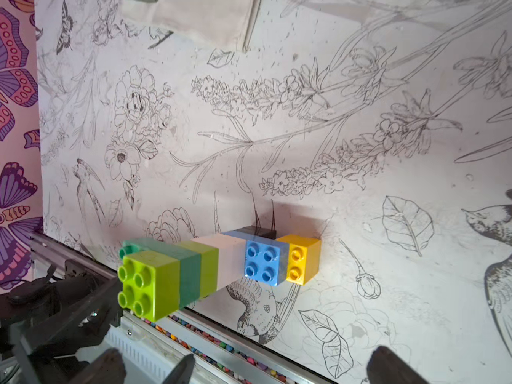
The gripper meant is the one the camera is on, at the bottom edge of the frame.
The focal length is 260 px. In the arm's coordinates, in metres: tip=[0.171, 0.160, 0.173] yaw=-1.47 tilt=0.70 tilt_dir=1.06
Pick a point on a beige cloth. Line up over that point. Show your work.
Beige cloth: pixel (214, 17)
Where the gripper would land: (352, 263)
Error right in the image ≈ -0.150 m
Error up in the image ≈ 0.242 m
Image right, in the arm's axes = (cos(yaw), sin(yaw)) = (cos(-1.47), sin(-1.47)) = (0.101, -0.995)
Image up, in the arm's axes = (-sin(yaw), cos(yaw)) = (0.995, 0.101)
Move = error right × image right + error up × image up = -0.150 × (0.101, -0.995) + 0.242 × (0.995, 0.101) = (0.226, 0.174) m
Target = tip + move = (0.171, 0.160) + (0.226, 0.174) = (0.397, 0.334) m
Distance to move = √(0.226² + 0.174²) = 0.285 m
Already lined up (within 0.02 m)? 0.285 ≥ 0.02, so no
